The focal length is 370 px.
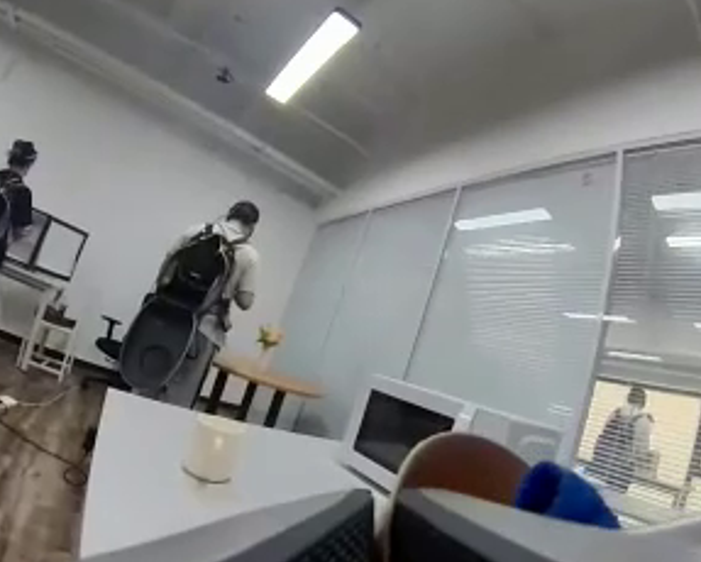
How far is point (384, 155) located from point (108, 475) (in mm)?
3632

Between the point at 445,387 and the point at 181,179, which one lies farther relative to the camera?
the point at 181,179

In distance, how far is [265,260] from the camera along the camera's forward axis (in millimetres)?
3996

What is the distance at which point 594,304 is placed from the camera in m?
1.41

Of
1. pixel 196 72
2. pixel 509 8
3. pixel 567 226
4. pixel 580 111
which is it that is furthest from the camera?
pixel 196 72

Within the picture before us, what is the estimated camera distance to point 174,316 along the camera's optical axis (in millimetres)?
1675

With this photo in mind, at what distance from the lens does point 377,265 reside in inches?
114.94

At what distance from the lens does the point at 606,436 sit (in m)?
1.15

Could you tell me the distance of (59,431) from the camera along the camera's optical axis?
1674 mm

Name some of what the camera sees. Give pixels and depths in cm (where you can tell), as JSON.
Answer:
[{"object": "cup", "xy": [211, 450], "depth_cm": 52.4}, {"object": "microwave", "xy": [409, 419], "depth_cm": 76.7}, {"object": "brown bowl", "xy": [460, 465]}, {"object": "white table", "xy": [138, 487], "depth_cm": 41.8}]

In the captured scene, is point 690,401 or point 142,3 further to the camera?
point 142,3

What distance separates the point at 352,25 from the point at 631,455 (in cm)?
260.8

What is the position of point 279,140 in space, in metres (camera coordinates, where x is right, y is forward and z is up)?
(-0.768, 3.859, 1.528)

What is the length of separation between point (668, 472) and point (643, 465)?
9.3 cm

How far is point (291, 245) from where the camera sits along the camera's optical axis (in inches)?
164.31

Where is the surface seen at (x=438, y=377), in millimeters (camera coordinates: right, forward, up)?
(484, 1941, -530)

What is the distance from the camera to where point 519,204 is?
2014 mm

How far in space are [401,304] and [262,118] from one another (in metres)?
2.60
